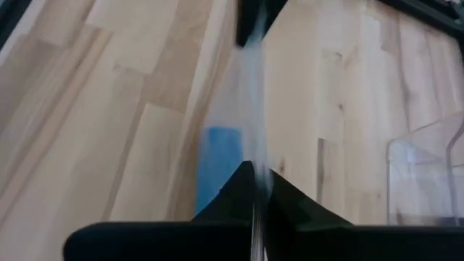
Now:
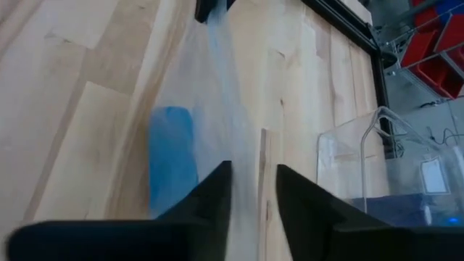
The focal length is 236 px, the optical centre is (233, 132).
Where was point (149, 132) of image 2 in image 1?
[201, 148]
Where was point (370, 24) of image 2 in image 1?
[455, 1]
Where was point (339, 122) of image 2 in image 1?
[415, 124]
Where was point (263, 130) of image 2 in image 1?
[320, 140]
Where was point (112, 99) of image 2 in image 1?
[167, 119]
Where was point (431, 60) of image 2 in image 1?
out of view
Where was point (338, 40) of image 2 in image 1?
[409, 29]
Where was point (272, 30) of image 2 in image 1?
[326, 29]
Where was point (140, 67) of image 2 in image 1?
[191, 86]
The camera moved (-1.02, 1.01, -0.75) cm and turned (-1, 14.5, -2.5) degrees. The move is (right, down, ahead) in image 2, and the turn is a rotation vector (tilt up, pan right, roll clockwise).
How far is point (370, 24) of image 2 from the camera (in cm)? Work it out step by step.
In image 1: (455, 1)
Lens distortion: small
Without the rotation = (455, 1) rotated by (1, -14.5, 2.5) degrees = (368, 26)
Disparity in x = 368 - 370 = -2 px, too small to triangulate
Depth: about 65.8 cm
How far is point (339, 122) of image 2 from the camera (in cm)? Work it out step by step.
In image 1: (415, 124)
Lens distortion: small
Without the rotation = (415, 124) rotated by (1, -14.5, 2.5) degrees = (334, 127)
Disparity in x = 334 - 339 = -5 px, too small to triangulate
Depth: about 46.3 cm
